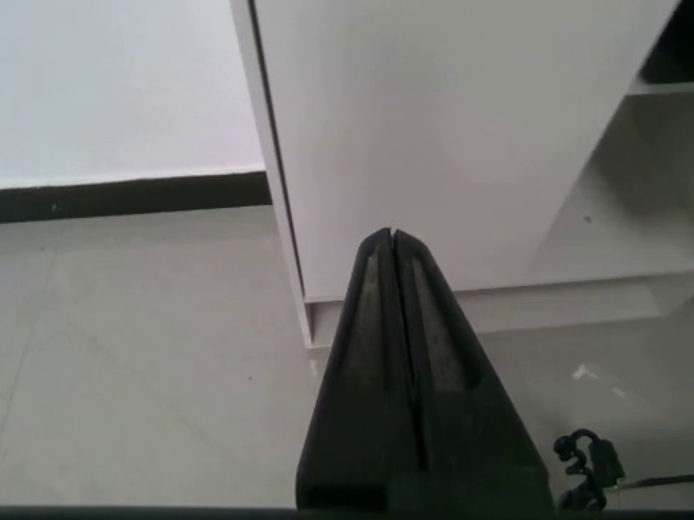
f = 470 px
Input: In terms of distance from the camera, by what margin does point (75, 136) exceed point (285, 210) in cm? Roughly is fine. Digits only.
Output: 23
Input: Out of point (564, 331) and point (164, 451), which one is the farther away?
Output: point (564, 331)
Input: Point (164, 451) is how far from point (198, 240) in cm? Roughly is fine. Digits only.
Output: 29
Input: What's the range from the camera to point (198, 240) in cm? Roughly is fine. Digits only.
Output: 69
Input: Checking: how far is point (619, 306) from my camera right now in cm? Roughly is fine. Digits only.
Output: 62
